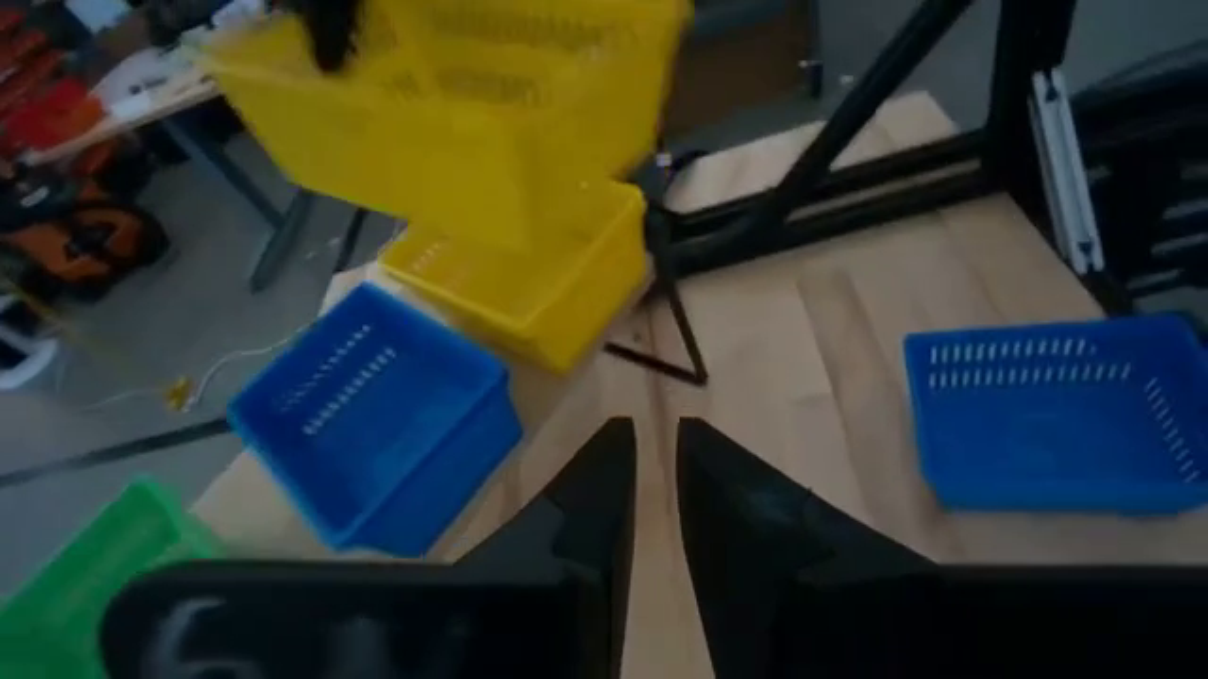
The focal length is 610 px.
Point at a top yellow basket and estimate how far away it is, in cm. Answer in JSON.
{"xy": [521, 125], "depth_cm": 16.5}
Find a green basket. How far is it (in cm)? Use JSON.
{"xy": [144, 534], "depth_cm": 34.5}
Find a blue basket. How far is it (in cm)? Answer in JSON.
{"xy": [374, 421], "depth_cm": 38.2}
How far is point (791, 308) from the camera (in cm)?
53.2
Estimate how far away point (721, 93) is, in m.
2.142
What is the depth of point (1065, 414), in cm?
39.8
